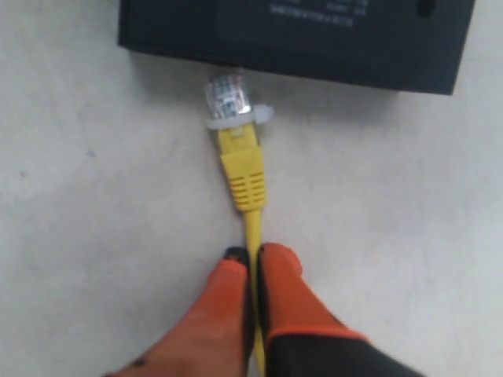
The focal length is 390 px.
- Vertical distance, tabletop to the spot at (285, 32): 24 mm.
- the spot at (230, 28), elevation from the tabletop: 24 mm.
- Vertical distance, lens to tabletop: 110 mm.
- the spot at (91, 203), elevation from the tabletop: 0 mm.
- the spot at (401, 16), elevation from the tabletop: 24 mm.
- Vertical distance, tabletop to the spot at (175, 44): 23 mm.
